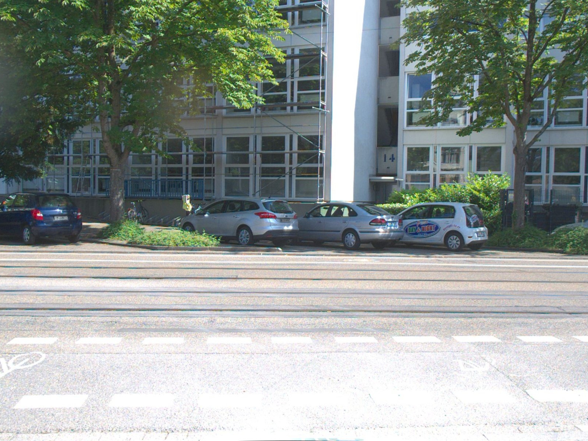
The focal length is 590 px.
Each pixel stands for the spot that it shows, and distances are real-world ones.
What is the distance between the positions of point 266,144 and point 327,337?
87.9 ft

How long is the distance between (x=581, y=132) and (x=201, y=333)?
94.3 ft

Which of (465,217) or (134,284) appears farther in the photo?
(465,217)

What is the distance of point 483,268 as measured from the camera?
13.4m

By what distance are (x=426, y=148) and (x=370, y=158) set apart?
14.1 ft

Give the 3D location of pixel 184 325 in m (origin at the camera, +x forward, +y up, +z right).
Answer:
(7.23, -1.22, -1.34)

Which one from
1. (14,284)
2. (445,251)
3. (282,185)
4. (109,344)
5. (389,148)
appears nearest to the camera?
(109,344)

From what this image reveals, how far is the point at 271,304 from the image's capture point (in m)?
8.50

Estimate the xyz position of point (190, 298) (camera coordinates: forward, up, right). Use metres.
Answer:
(8.88, -1.11, -1.56)

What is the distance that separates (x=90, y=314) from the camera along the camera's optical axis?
7630 millimetres

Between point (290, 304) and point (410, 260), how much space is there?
7264 millimetres

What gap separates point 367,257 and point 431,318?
25.8 ft

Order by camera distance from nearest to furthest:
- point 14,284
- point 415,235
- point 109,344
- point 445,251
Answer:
point 109,344 < point 14,284 < point 445,251 < point 415,235

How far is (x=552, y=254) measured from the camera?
17.7 m

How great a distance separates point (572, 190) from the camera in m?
30.7

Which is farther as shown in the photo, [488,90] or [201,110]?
[201,110]

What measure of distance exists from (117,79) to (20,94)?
3.47 meters

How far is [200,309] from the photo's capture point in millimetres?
8066

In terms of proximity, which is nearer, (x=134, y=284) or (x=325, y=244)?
(x=134, y=284)

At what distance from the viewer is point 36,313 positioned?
25.0 ft

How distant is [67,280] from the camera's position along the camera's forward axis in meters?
10.4

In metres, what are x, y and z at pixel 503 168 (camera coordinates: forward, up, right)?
(30.26, 2.51, 10.61)

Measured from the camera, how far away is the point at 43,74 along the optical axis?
19.7 metres
